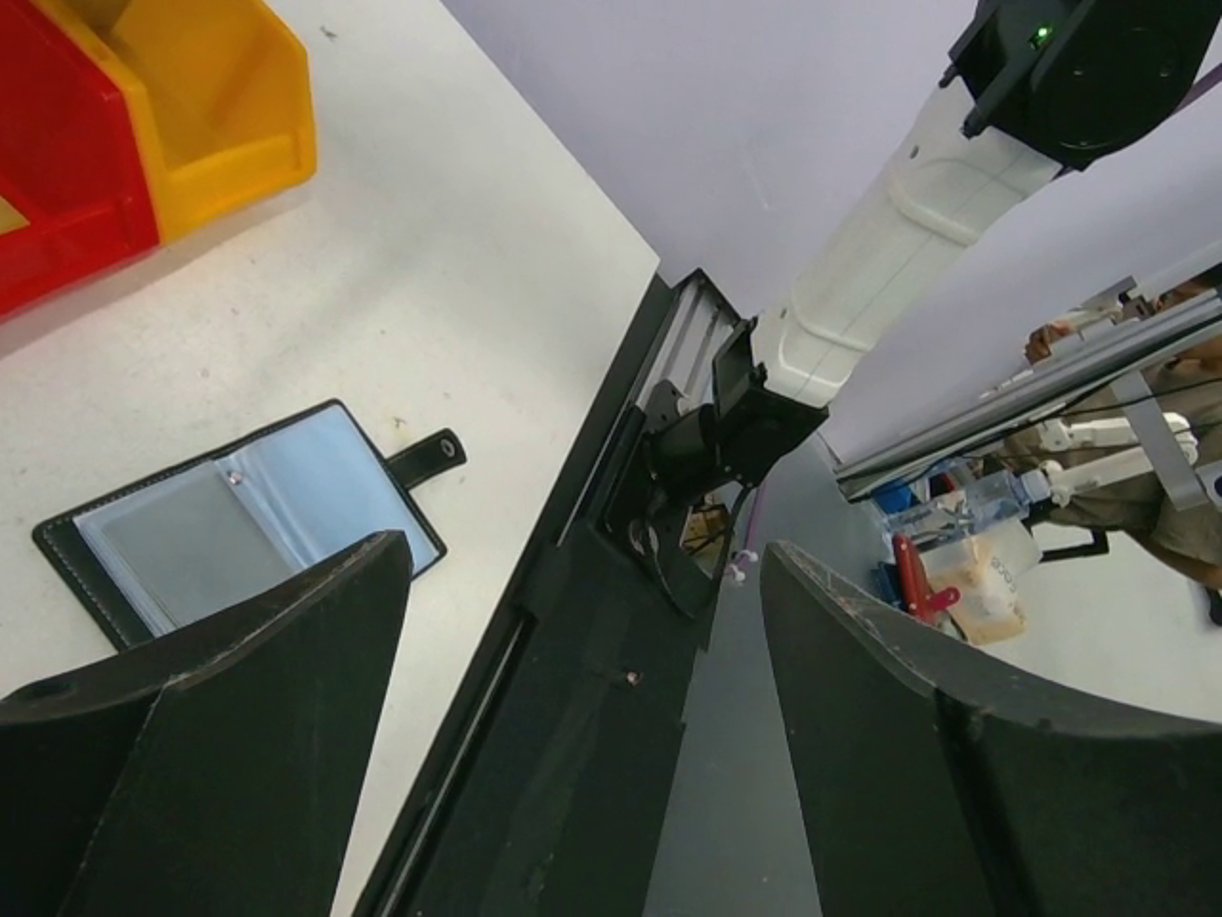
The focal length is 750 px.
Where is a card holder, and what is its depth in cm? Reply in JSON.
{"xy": [214, 530], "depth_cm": 31.8}
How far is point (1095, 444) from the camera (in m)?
1.305
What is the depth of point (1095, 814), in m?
0.051
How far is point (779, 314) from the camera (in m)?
0.476
